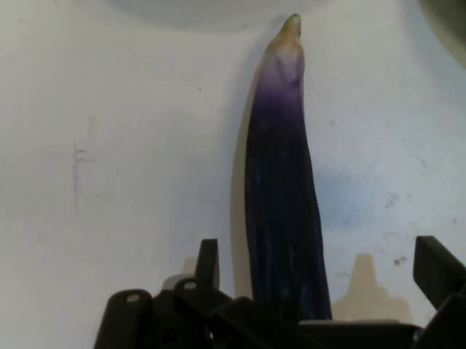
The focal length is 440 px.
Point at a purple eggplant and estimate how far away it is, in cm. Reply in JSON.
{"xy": [288, 278], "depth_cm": 21.5}
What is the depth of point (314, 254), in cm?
21.7
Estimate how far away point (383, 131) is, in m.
0.255
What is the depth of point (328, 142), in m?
0.256
